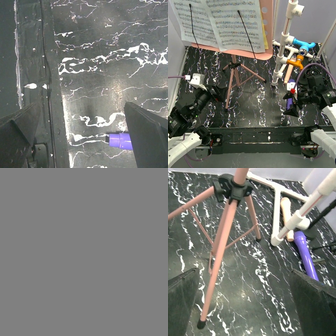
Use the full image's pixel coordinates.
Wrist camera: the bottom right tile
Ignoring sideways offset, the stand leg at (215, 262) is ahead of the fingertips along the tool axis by 3.7 inches.
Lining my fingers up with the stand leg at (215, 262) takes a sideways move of 2.3 inches to the left.
